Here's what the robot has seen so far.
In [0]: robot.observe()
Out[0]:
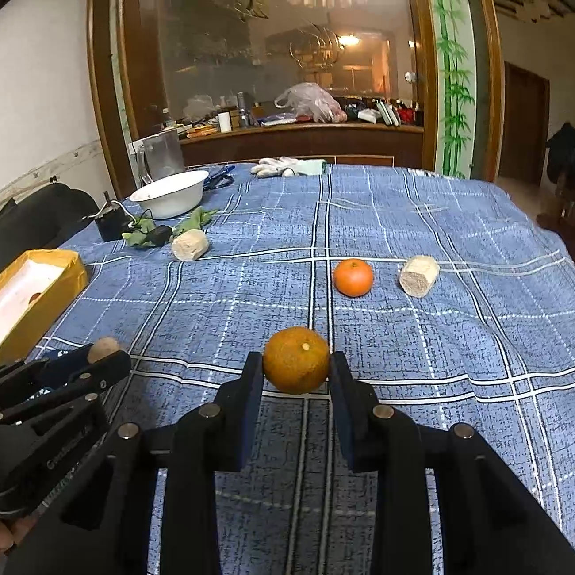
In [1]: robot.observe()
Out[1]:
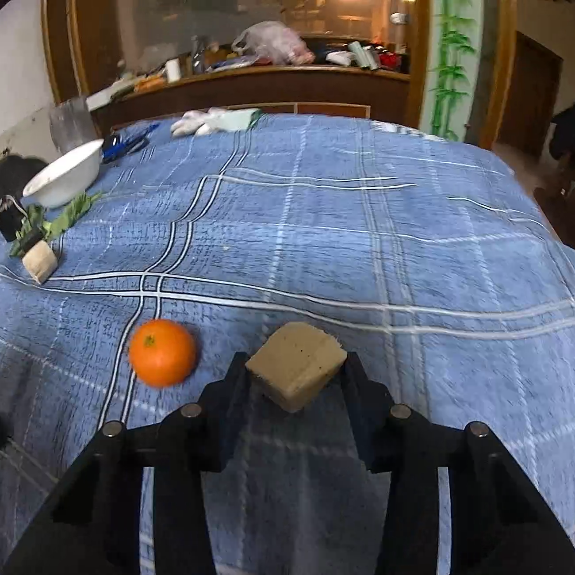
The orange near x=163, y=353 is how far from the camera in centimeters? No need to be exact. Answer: 11 centimetres from the camera.
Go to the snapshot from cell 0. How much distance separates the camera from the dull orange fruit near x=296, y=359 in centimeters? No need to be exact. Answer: It's 11 centimetres away.
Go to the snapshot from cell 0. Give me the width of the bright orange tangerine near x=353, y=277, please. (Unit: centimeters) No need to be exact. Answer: Around 4 centimetres across.
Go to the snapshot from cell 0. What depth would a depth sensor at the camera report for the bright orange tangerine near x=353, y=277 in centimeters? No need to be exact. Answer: Roughly 22 centimetres.
